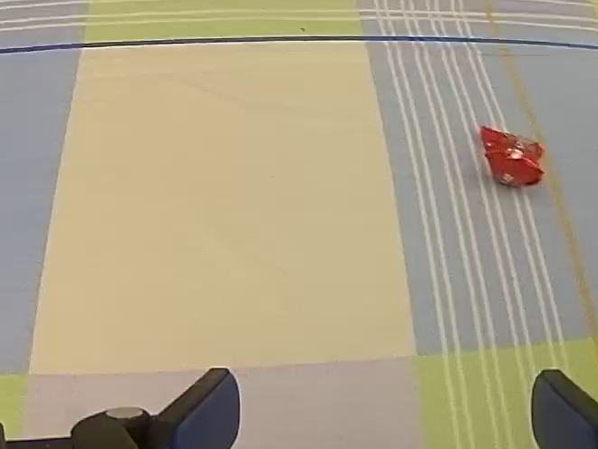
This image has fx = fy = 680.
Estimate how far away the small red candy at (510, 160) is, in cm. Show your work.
Physical size: about 2.8 cm
Edges: (483, 152), (542, 170)
Size in the image = sqrt((542 - 483)^2 + (170 - 152)^2) = 62 px
Distance = focal length * physical size / size in the image = 680 * 2.8 / 62 = 30.7 cm
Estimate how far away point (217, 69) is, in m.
0.318
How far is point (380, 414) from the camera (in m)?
0.236
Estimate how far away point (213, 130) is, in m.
0.296
